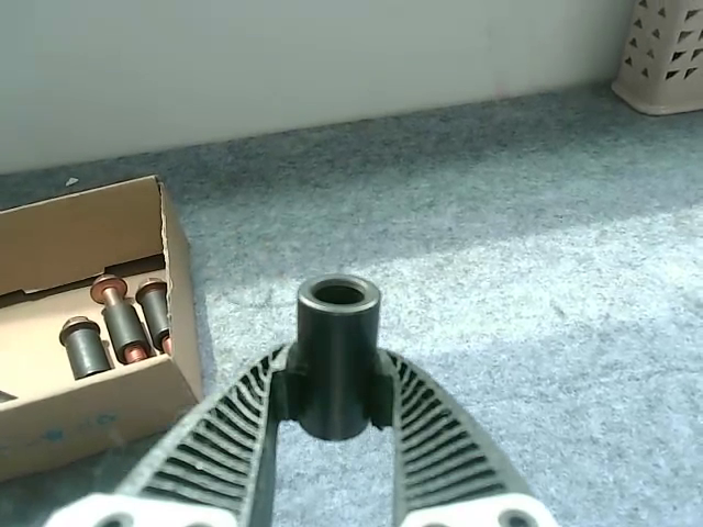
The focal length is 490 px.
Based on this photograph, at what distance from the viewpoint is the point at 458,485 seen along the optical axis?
0.081 m

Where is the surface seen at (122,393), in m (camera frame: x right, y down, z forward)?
(-0.106, 0.057, 0.219)

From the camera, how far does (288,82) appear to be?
43.0cm

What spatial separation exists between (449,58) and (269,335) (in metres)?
0.302

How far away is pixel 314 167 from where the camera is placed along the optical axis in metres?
0.410

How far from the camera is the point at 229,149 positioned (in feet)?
1.444

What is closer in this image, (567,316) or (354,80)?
(567,316)

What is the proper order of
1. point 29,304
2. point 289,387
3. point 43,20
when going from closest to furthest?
point 289,387 → point 29,304 → point 43,20

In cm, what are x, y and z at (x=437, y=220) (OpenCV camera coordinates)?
(5.2, -3.1, 34.9)

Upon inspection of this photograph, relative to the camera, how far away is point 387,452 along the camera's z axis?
0.230 m

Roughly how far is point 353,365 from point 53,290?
11.56 inches

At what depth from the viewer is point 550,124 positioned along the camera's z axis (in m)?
0.432

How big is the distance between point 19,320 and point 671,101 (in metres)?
0.517

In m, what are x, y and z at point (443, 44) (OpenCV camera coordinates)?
(0.068, -0.190, 0.431)

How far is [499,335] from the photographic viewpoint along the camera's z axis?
0.273m

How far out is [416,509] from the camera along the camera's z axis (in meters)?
0.076

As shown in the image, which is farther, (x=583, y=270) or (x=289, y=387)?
(x=583, y=270)

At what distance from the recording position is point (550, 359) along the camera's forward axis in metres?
0.260

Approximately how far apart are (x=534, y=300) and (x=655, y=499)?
115 mm

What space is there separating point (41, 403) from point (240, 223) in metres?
0.185

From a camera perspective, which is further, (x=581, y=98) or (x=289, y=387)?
(x=581, y=98)

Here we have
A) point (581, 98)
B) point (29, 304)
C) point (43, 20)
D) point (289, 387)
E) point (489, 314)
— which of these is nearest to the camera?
point (289, 387)

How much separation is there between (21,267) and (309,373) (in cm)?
28.2
